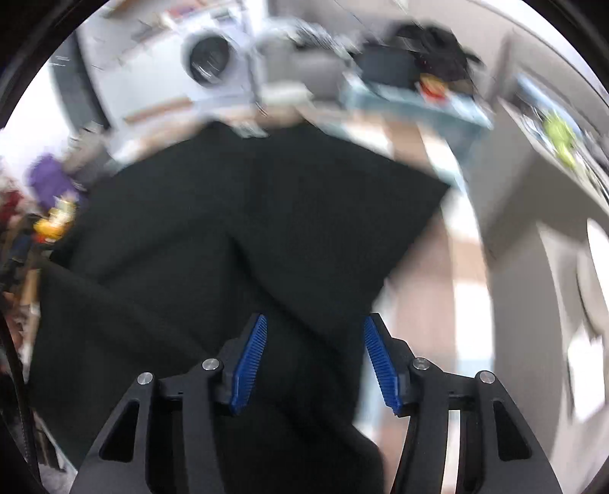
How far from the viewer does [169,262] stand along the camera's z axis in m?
0.181

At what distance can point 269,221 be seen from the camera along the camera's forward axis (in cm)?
19.8

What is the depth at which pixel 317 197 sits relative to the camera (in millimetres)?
215

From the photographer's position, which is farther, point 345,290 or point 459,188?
point 459,188

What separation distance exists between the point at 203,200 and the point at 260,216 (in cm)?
7.2

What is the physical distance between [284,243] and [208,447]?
0.158m

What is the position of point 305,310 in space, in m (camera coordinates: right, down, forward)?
(-0.005, 0.032, 0.155)

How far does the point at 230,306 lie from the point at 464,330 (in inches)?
7.10

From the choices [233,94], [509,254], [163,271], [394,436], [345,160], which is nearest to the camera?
[394,436]

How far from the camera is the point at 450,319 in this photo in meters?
0.157

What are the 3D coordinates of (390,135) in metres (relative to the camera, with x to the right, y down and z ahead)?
(0.111, -0.183, 0.287)

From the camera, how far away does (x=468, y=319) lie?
15.5 cm

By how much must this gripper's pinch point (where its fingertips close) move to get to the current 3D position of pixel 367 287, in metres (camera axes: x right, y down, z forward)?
(0.039, -0.018, 0.039)

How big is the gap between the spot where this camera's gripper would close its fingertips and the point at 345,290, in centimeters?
4.5

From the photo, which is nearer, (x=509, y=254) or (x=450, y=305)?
(x=450, y=305)

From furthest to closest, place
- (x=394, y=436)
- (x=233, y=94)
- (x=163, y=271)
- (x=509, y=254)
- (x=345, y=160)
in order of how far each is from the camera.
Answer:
1. (x=233, y=94)
2. (x=509, y=254)
3. (x=345, y=160)
4. (x=163, y=271)
5. (x=394, y=436)

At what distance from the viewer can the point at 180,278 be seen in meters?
0.171

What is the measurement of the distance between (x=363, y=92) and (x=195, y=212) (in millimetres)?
812

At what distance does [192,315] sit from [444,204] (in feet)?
0.846

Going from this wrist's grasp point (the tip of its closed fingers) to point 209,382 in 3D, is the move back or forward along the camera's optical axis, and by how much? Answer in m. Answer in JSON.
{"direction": "back", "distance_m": 0.067}

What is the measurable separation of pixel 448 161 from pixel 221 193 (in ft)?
0.941

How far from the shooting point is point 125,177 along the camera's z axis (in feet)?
0.845

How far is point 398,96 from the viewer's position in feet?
2.278

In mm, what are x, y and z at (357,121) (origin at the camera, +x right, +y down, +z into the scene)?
(68, -219, 311)

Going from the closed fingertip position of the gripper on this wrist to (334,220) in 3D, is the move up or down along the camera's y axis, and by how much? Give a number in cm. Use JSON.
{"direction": "up", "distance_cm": 7.2}

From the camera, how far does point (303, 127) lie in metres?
0.300
